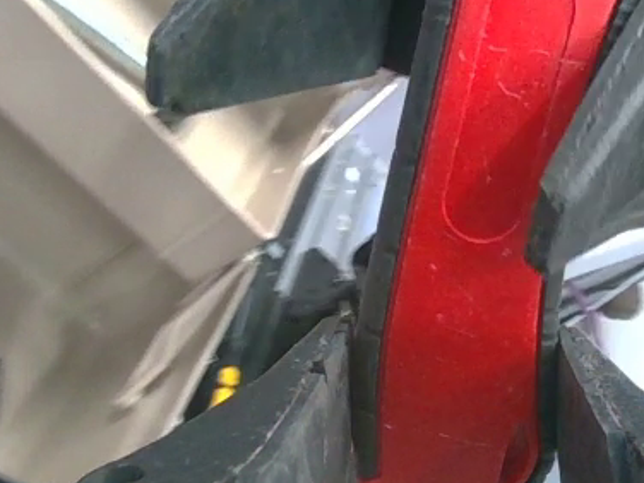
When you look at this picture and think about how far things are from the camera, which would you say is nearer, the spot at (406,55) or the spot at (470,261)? the spot at (470,261)
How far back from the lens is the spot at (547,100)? 11.0 cm
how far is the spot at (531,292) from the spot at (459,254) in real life 1.4 cm
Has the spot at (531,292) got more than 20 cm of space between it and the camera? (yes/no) no
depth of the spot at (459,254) 11.9 cm
